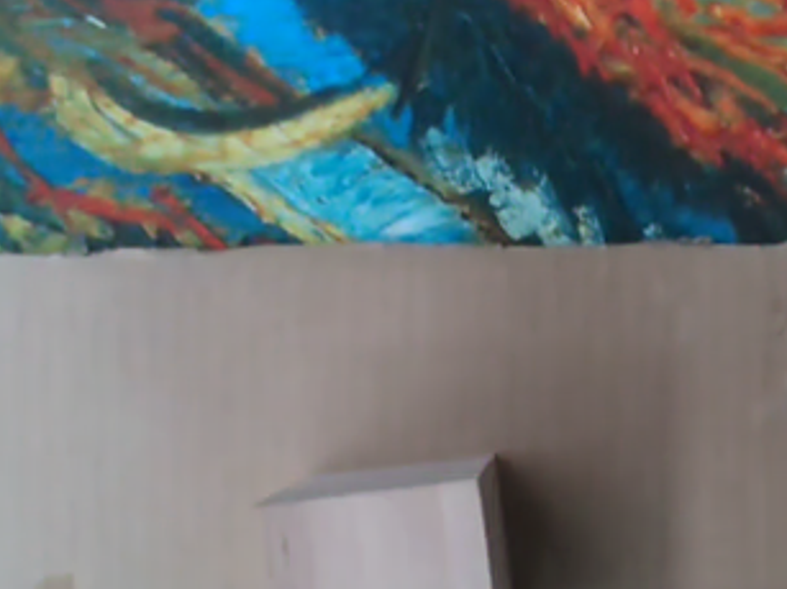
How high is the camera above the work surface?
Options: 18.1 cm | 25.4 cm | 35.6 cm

35.6 cm

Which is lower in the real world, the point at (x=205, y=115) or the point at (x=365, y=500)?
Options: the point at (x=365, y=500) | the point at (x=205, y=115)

the point at (x=205, y=115)

